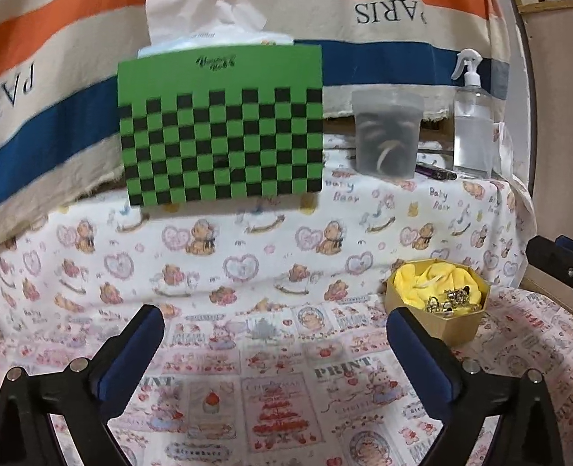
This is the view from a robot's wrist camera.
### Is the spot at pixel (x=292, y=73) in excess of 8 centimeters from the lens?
yes

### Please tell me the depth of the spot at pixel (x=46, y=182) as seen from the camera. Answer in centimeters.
approx. 19.5 centimeters

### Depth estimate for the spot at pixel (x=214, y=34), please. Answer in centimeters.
approx. 20.5 centimeters

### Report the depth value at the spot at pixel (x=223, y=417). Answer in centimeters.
approx. 16.5 centimeters

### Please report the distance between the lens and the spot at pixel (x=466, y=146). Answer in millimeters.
approx. 340 millimeters

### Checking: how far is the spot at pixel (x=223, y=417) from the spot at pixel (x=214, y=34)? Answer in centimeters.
approx. 33.8 centimeters

